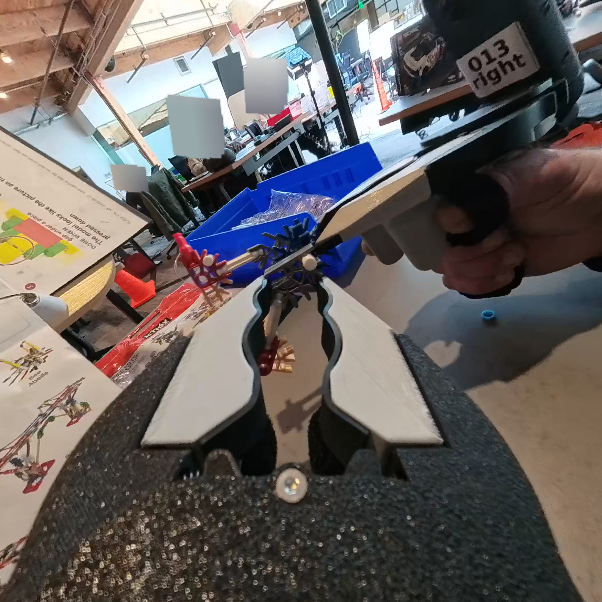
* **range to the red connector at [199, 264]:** 159 millimetres.
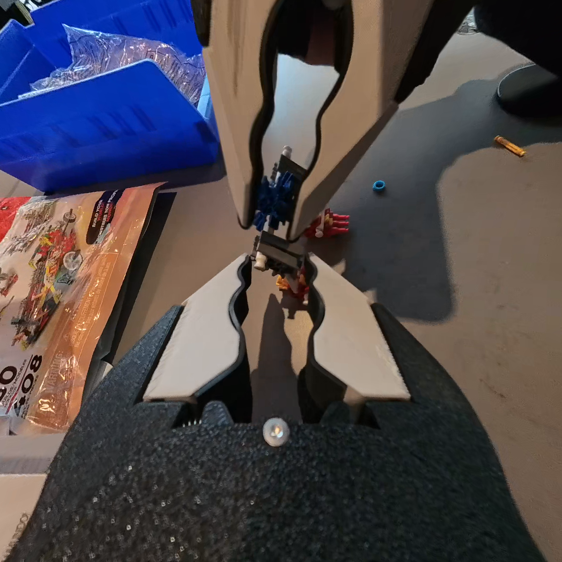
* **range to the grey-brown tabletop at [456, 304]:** 160 millimetres.
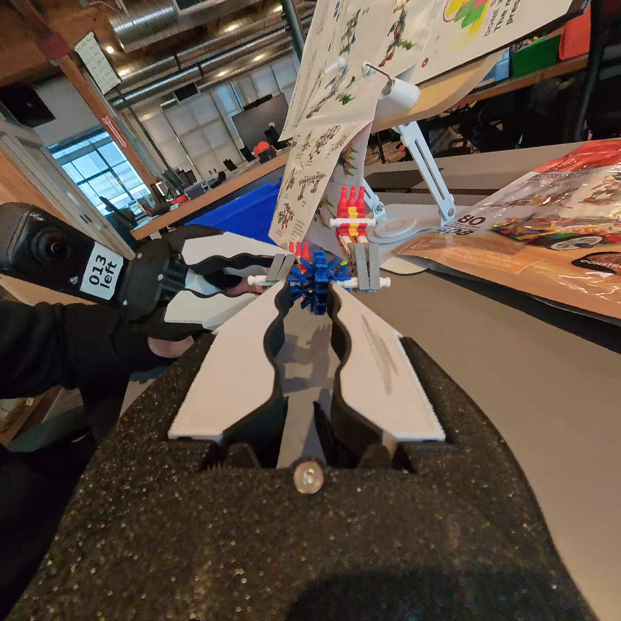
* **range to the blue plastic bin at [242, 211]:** 497 millimetres.
